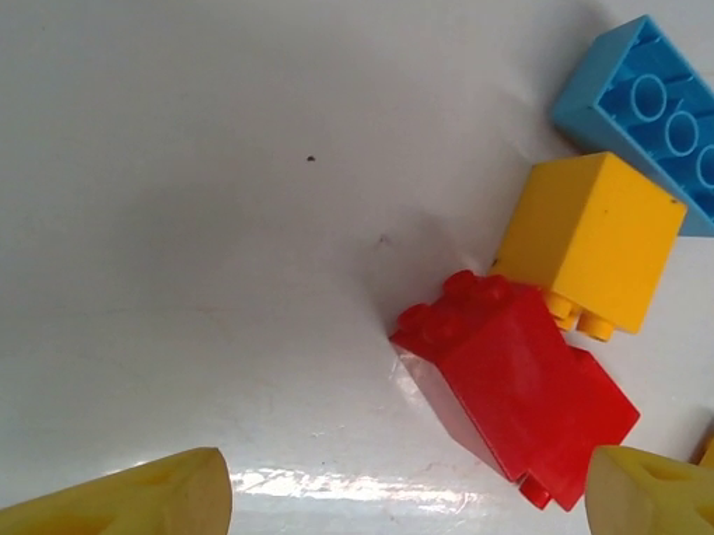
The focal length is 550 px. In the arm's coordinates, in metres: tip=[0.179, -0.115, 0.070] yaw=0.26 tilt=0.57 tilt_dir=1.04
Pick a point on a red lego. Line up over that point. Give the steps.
Red lego: at (517, 387)
Where the gripper would land: (317, 390)
Offset right in the picture ≈ 0.041 m
Offset up in the picture ≈ 0.004 m
Picture right, in the arm's axes = (cos(yaw), sin(yaw)) = (cos(0.26), sin(0.26)) = (0.966, 0.257)
Picture up, in the arm's axes = (-sin(yaw), cos(yaw)) = (-0.257, 0.966)
Move = offset right × picture right + offset up × picture up = 0.041 × (0.966, 0.257) + 0.004 × (-0.257, 0.966) = (0.039, 0.014) m
Target = tip + move = (0.179, -0.115) + (0.039, 0.014) = (0.218, -0.101) m
Distance to move = √(0.039² + 0.014²) = 0.041 m
Lined up already (within 0.02 m)? 0.041 ≥ 0.02, so no
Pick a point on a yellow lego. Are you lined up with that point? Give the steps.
Yellow lego: at (591, 237)
Where the gripper would land: (317, 390)
Offset right in the picture ≈ 0.062 m
Offset up in the picture ≈ 0.039 m
Picture right, in the arm's axes = (cos(yaw), sin(yaw)) = (cos(0.26), sin(0.26)) = (0.966, 0.257)
Picture up, in the arm's axes = (-sin(yaw), cos(yaw)) = (-0.257, 0.966)
Move = offset right × picture right + offset up × picture up = 0.062 × (0.966, 0.257) + 0.039 × (-0.257, 0.966) = (0.050, 0.054) m
Target = tip + move = (0.179, -0.115) + (0.050, 0.054) = (0.229, -0.061) m
Distance to move = √(0.050² + 0.054²) = 0.074 m
Lined up (within 0.02 m)? 0.074 ≥ 0.02, so no
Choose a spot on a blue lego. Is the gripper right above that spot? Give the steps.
Blue lego: at (660, 125)
Where the gripper would land: (317, 390)
Offset right in the picture ≈ 0.097 m
Offset up in the picture ≈ 0.072 m
Picture right, in the arm's axes = (cos(yaw), sin(yaw)) = (cos(0.26), sin(0.26)) = (0.966, 0.257)
Picture up, in the arm's axes = (-sin(yaw), cos(yaw)) = (-0.257, 0.966)
Move = offset right × picture right + offset up × picture up = 0.097 × (0.966, 0.257) + 0.072 × (-0.257, 0.966) = (0.075, 0.094) m
Target = tip + move = (0.179, -0.115) + (0.075, 0.094) = (0.254, -0.021) m
Distance to move = √(0.075² + 0.094²) = 0.120 m
Lined up (within 0.02 m)? 0.120 ≥ 0.02, so no
